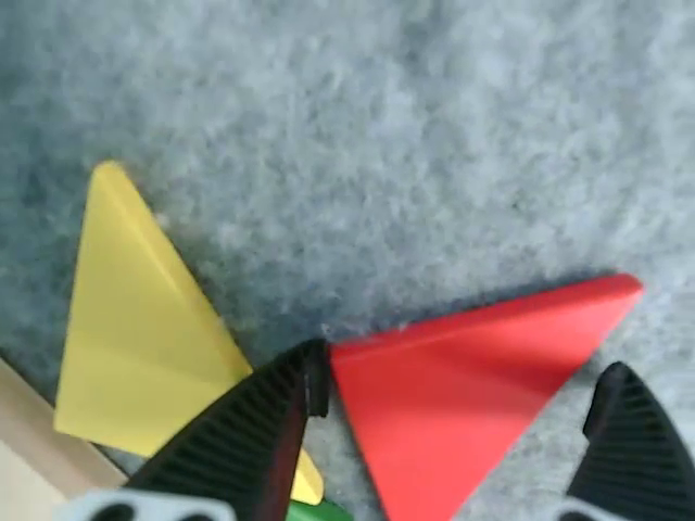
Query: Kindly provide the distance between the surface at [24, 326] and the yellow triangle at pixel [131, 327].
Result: ~1.4 inches
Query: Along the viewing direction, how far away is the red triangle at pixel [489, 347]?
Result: ~4.1 inches
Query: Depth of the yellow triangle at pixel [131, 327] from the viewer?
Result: ~4.2 inches
